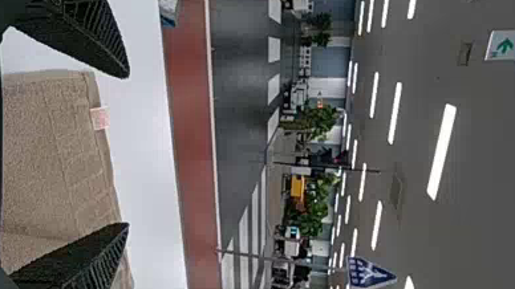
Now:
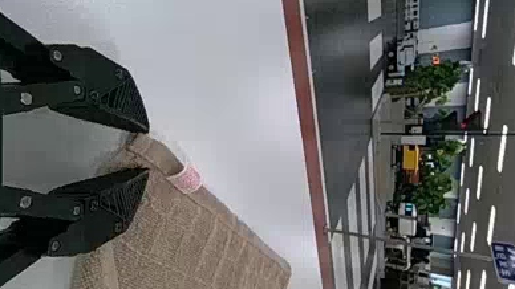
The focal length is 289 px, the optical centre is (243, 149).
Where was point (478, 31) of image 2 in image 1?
[350, 86]
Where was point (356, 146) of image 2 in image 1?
[250, 171]
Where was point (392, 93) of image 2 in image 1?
[285, 128]
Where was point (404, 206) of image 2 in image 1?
[289, 229]
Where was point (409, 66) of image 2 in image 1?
[300, 107]
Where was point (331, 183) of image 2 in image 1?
[225, 205]
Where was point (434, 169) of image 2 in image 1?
[316, 197]
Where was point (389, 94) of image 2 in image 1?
[283, 128]
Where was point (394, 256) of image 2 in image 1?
[280, 276]
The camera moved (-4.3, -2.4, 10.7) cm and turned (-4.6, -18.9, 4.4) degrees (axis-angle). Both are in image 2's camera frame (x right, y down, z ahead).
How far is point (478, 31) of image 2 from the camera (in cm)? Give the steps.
Same point in image 1: (350, 86)
Lens distortion: small
With the camera's turn undone = (350, 86) rotated by (4.6, 18.9, -4.4) degrees = (476, 31)
Shift in x = 476 - 478 = -2 px, too small to triangulate
Estimated depth ≈ 1006.3 cm
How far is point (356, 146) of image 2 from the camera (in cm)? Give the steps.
Same point in image 1: (250, 171)
Lens distortion: small
With the camera's turn undone = (250, 171) rotated by (4.6, 18.9, -4.4) degrees = (351, 144)
Shift in x = 351 - 356 = -5 px, too small to triangulate
Estimated depth ≈ 483.2 cm
